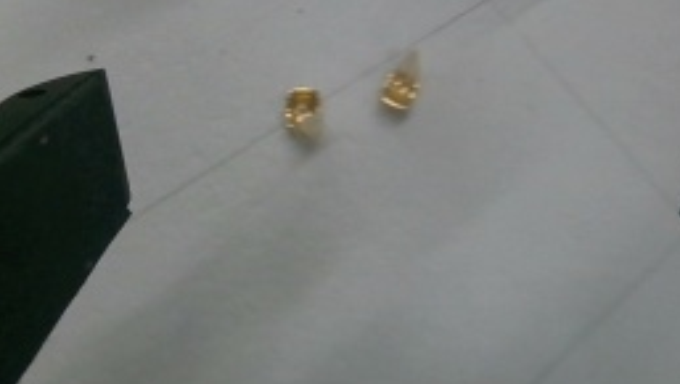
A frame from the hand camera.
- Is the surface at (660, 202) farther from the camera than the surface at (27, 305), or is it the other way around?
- That's the surface at (660, 202).
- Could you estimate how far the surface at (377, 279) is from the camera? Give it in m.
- 0.149 meters.
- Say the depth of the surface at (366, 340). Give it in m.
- About 0.144 meters from the camera.
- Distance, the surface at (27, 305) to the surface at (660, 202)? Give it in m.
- That's roughly 0.158 meters.
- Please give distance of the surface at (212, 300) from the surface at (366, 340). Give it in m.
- The distance is about 0.039 meters.
